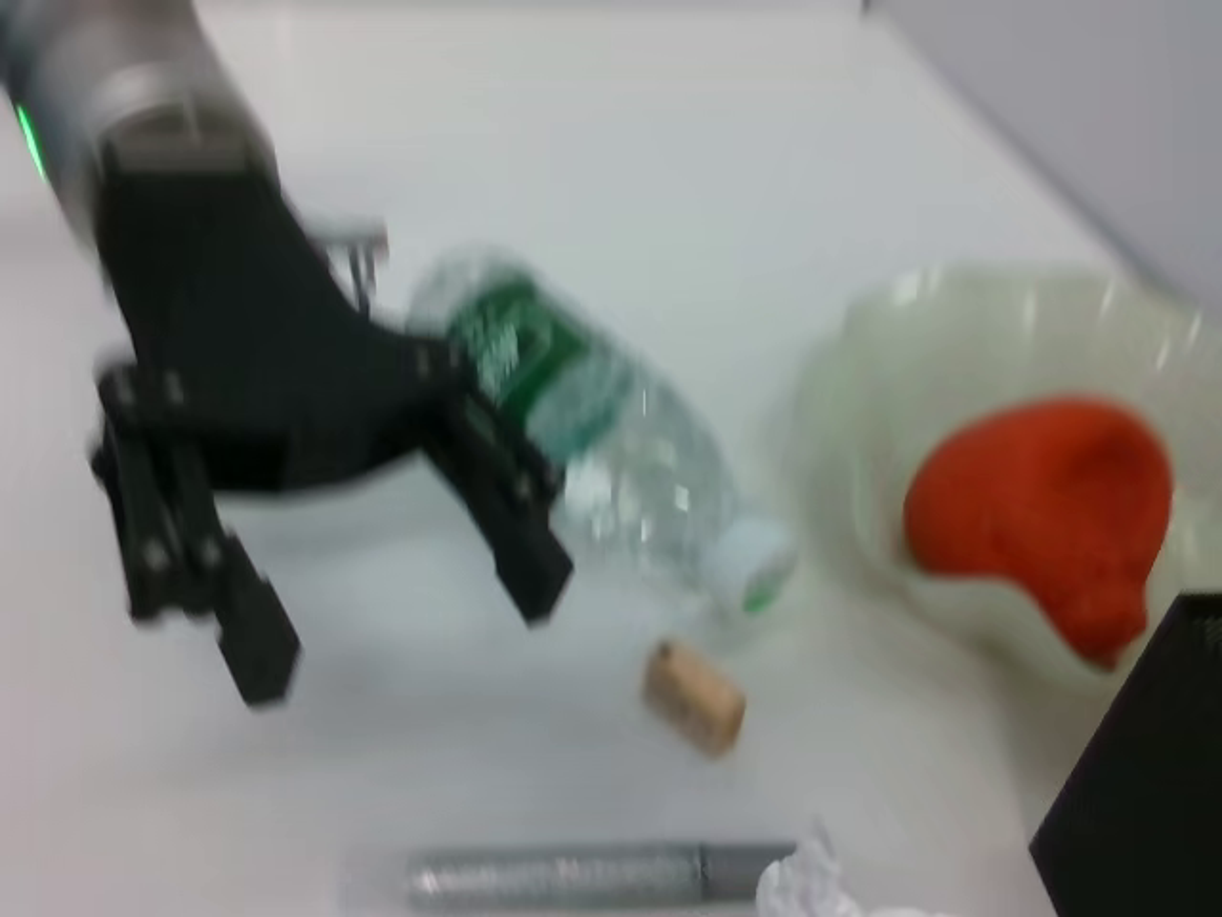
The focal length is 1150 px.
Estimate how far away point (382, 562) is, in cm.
40.6
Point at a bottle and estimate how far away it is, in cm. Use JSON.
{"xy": [652, 495], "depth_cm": 38.6}
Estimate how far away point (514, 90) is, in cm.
68.1
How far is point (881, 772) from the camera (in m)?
0.363
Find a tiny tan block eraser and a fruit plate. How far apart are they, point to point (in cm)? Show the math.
Tiny tan block eraser: at (690, 692), depth ≈ 35.1 cm
Fruit plate: at (948, 344), depth ≈ 48.2 cm
Difference across the image ≈ 16.5 cm
Depth difference = 48.2 - 35.1 = 13.1 cm
Total distance = √(difference across the image² + depth difference²) = √(16.5² + 13.1²) = 21.1 cm
